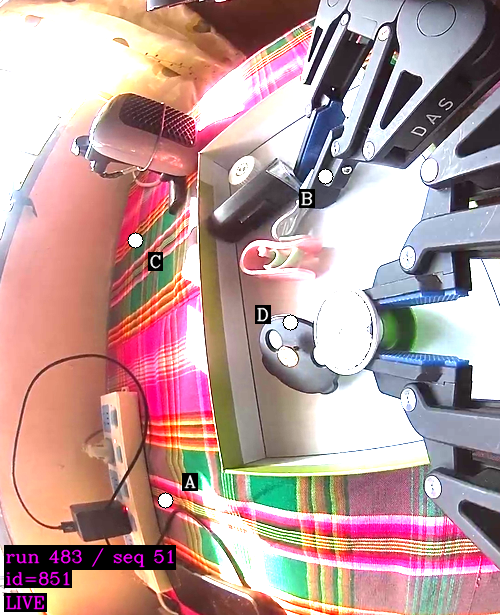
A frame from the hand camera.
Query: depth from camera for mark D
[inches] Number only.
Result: 5.2
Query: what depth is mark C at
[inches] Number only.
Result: 15.5
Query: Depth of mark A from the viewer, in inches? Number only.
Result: 9.2
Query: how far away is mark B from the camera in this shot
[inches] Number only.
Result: 5.5
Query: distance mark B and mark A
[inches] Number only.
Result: 12.2
